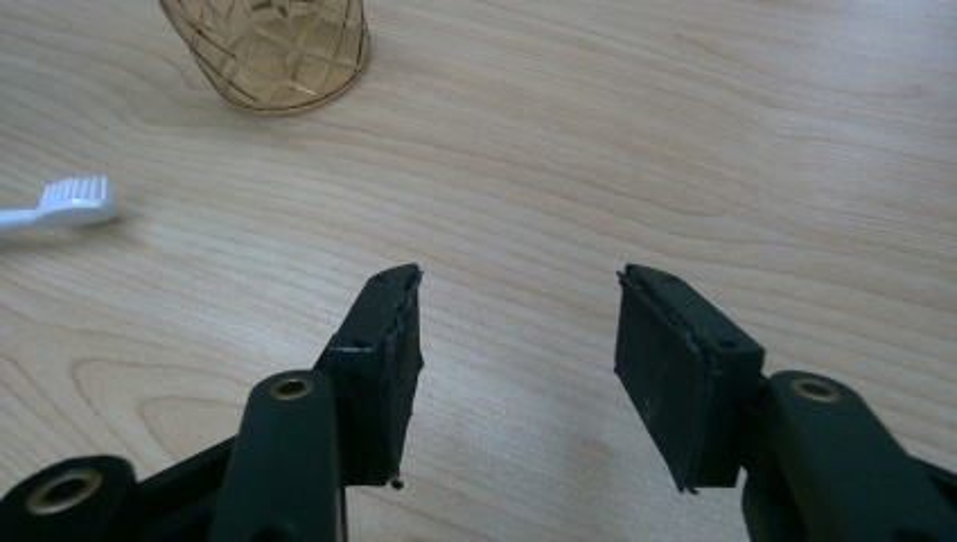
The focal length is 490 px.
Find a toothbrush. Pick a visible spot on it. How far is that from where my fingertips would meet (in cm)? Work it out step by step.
Where the fingertips would meet: at (516, 299), depth ≈ 11.2 cm
Toothbrush: at (77, 197), depth ≈ 16.4 cm
Ahead = object depth - fingertip depth = 16.4 - 11.2 = 5.2 cm
Right of the fingertips ≈ -14.4 cm
Down from the fingertips ≈ -3.1 cm
Distance = sqrt(ahead^2 + right^2 + down^2) = sqrt(5.2^2 + (-14.4)^2 + (-3.1)^2) = 15.6 cm
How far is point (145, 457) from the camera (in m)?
0.134
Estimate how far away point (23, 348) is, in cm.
15.2
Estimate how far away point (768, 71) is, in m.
0.203
